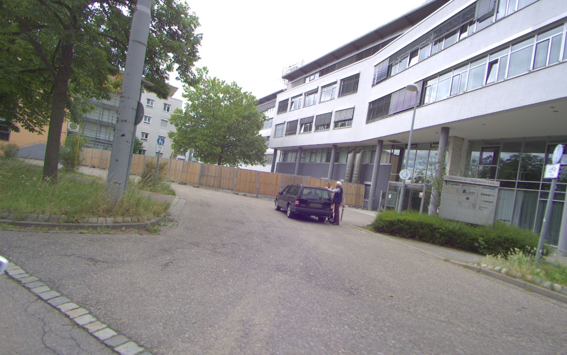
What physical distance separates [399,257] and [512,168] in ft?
74.3

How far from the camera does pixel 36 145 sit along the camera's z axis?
131 ft

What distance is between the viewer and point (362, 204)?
2722 cm

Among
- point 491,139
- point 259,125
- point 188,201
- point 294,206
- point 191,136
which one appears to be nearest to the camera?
point 294,206

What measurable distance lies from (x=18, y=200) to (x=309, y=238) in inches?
272

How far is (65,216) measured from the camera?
635 centimetres

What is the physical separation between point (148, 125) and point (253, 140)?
24.1 metres

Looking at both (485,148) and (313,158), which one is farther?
(313,158)

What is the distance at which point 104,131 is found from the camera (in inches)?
1935

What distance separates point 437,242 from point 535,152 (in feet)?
54.0

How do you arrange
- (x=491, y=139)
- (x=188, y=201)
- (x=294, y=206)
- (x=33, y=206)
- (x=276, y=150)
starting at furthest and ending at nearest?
(x=276, y=150)
(x=491, y=139)
(x=188, y=201)
(x=294, y=206)
(x=33, y=206)

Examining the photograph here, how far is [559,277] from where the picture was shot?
5.78 metres

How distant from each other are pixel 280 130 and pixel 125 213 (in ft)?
131

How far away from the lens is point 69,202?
22.1 feet

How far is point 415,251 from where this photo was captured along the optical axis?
8.75m

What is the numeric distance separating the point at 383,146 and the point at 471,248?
20250 millimetres

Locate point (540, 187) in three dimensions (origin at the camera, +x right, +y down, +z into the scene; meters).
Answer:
(15.48, 0.58, 17.70)

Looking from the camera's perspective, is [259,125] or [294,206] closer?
[294,206]

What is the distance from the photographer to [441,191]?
37.7 feet

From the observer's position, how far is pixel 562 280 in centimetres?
570

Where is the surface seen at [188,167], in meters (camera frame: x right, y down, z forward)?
(-8.96, -0.87, 27.84)

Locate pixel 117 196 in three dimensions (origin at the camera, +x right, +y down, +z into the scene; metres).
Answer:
(-4.00, 0.43, 7.17)

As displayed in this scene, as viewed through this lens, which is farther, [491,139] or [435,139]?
[435,139]
